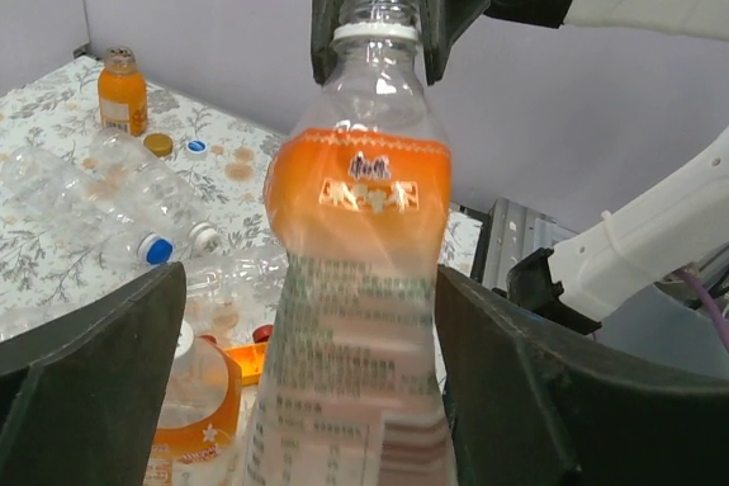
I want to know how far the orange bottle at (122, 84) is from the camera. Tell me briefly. It's about 65.2 cm away.
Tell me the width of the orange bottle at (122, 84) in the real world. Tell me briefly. My estimate is 6.2 cm.
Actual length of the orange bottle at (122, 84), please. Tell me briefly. I'd put the orange bottle at (122, 84) at 10.9 cm.
